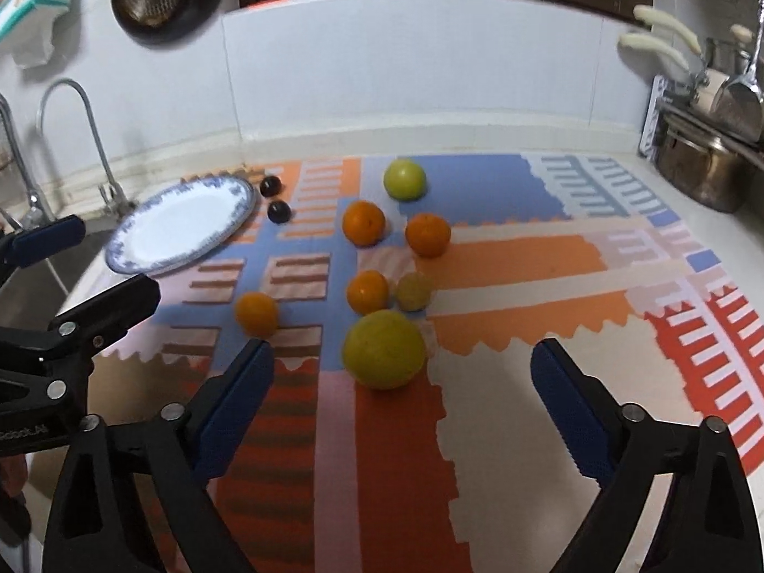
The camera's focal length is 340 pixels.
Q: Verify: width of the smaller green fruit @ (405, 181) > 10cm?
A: no
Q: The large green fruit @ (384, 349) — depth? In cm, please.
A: 18.1cm
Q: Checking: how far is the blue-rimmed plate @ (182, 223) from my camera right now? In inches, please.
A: 14.1in
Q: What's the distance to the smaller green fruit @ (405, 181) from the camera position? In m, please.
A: 0.363m
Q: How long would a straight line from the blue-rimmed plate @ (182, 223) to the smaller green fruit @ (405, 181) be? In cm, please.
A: 28.1cm
